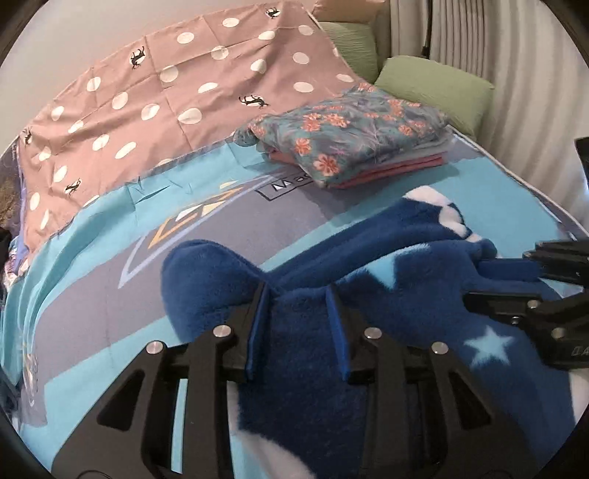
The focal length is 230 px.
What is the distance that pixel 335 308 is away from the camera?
0.325 feet

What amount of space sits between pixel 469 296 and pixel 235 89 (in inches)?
30.50

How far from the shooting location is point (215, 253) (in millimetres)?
138

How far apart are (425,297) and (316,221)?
0.429 feet

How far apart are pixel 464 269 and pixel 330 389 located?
0.114 metres

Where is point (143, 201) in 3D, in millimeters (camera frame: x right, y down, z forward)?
(-329, -72, 415)

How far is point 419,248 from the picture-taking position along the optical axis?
5.10 inches

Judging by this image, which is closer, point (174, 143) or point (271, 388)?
point (271, 388)

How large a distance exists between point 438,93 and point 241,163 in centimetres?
84.8

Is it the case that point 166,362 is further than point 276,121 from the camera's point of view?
No

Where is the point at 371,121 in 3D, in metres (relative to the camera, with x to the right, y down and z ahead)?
(0.093, -0.135, 0.235)

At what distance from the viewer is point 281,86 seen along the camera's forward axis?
2.161 ft

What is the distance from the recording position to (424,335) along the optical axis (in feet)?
0.307

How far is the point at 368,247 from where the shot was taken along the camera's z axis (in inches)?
5.74

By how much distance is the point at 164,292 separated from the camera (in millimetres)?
135

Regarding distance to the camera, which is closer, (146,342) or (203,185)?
(146,342)

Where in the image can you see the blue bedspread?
[110, 294]

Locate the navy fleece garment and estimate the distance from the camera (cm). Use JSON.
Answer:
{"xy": [387, 294], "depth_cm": 11.6}

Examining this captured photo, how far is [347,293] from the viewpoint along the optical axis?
0.121 meters
